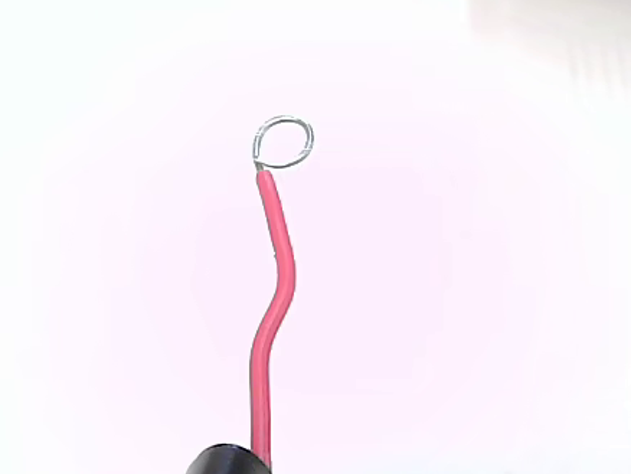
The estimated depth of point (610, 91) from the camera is 28 centimetres.
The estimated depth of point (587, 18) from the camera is 30 centimetres.
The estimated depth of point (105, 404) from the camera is 25 centimetres.
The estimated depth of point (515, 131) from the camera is 28 centimetres.
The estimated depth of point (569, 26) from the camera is 29 centimetres.
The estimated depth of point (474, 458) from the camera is 24 centimetres.
